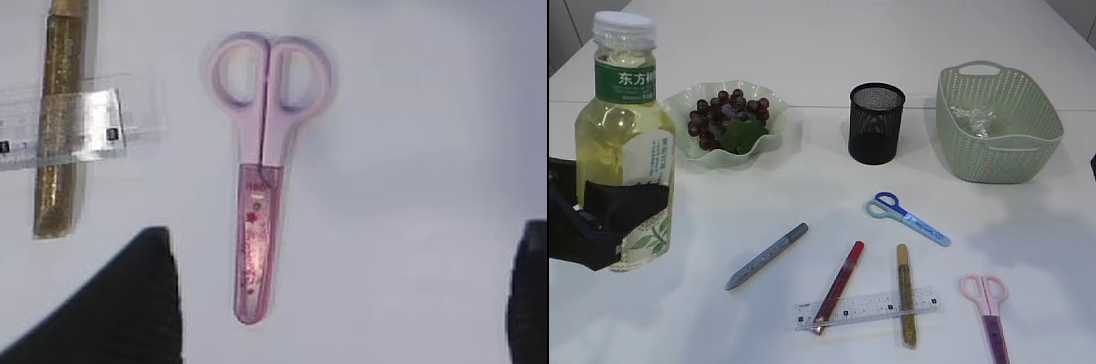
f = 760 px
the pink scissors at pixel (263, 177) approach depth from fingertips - 18.2 cm.
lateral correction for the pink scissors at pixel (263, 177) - Left.
